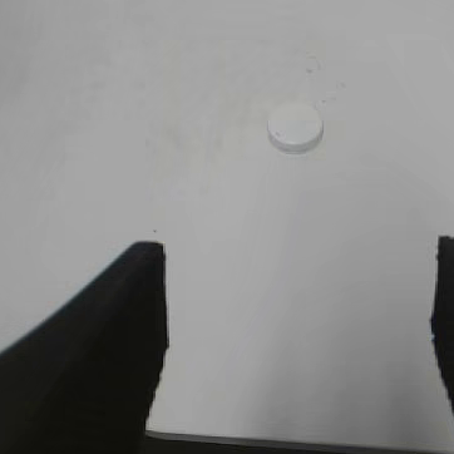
Prompt: will need to grip the cap, how wide is it
Response: 39 mm

Prompt: Depth of the cap from the viewer?
Response: 437 mm

